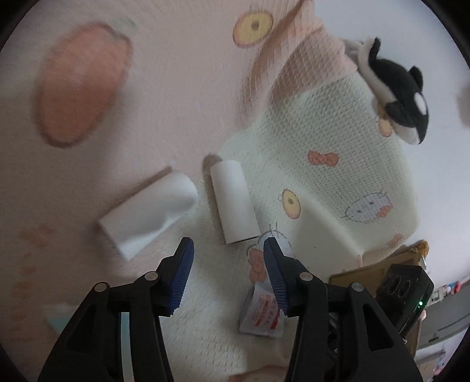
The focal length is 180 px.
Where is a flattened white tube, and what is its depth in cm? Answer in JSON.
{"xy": [149, 211], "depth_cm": 15.4}
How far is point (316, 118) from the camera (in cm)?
24.7
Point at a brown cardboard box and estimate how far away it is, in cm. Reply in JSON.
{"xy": [378, 267], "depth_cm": 22.1}
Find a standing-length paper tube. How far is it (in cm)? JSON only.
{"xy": [234, 202], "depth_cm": 21.9}
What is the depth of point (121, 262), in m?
0.144
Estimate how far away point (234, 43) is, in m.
0.157
